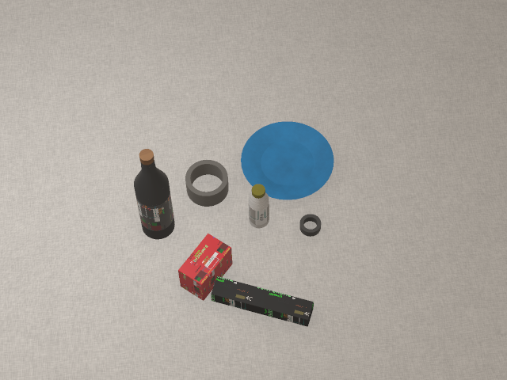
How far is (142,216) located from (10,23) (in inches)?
28.94

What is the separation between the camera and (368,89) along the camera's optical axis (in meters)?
2.91

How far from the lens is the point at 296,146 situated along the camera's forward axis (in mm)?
2826

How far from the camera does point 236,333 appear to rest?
2584 millimetres

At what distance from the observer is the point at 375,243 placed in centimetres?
269.3

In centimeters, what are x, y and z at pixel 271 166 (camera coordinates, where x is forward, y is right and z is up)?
(279.8, 4.2, 5.5)

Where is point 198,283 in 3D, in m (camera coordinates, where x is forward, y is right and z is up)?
(2.559, -0.119, -0.201)

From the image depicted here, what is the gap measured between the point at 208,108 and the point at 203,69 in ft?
0.40

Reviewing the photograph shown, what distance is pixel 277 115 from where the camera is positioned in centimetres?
287.7

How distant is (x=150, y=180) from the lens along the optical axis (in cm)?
252.0

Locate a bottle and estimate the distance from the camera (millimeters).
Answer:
(154, 198), 2548 millimeters

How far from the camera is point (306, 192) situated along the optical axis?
2.75 meters

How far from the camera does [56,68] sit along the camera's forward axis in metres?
2.96

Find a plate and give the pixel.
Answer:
(287, 160)

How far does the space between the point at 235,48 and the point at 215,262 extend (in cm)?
65.4

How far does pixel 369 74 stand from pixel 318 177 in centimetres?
33.5

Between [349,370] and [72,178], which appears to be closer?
[349,370]

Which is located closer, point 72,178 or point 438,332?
point 438,332

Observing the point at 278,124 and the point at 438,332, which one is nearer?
the point at 438,332
